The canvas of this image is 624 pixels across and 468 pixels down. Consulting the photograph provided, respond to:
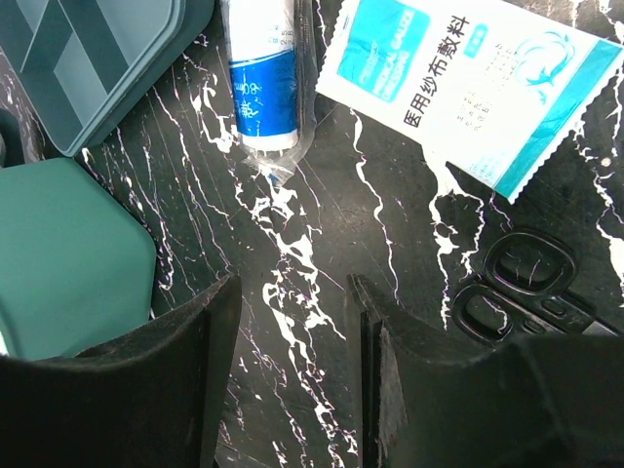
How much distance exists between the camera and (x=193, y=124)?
0.248 m

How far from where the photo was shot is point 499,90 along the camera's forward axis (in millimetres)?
139

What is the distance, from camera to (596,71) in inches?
4.81

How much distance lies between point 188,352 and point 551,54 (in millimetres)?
144

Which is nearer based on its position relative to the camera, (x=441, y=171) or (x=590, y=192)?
(x=590, y=192)

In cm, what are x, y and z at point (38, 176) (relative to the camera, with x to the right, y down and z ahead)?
(-24.1, -5.3, 33.4)

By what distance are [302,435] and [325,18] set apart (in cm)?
30.5

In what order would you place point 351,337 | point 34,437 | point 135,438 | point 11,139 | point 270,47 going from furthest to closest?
point 11,139
point 270,47
point 351,337
point 135,438
point 34,437

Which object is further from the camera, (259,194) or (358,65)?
(259,194)

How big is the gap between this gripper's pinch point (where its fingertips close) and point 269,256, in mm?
109

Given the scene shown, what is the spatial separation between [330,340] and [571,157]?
0.172 meters

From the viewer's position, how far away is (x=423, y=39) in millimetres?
147

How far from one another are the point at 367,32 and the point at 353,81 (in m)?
0.020

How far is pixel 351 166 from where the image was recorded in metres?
0.192

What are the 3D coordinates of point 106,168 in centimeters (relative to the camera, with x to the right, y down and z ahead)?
(-18.2, -6.1, 33.7)

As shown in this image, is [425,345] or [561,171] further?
[561,171]

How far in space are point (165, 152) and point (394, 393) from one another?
0.256 metres

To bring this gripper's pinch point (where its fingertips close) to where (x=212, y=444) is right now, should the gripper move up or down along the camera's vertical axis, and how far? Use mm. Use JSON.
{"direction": "down", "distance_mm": 40}

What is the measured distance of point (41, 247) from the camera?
28.7 cm

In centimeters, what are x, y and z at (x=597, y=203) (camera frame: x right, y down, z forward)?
(10.3, -1.2, 13.8)

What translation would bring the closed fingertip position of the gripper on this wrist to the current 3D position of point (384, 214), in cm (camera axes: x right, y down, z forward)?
(4.4, -2.9, 4.2)

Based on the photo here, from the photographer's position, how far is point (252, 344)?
31.0cm

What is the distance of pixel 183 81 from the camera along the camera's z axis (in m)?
0.237

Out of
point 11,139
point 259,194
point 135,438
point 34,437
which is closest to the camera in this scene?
point 34,437

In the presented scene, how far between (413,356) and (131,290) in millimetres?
323

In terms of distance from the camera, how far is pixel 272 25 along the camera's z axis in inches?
6.31

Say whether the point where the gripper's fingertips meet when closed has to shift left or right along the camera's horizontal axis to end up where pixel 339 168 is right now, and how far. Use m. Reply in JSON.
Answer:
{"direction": "right", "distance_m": 0.022}
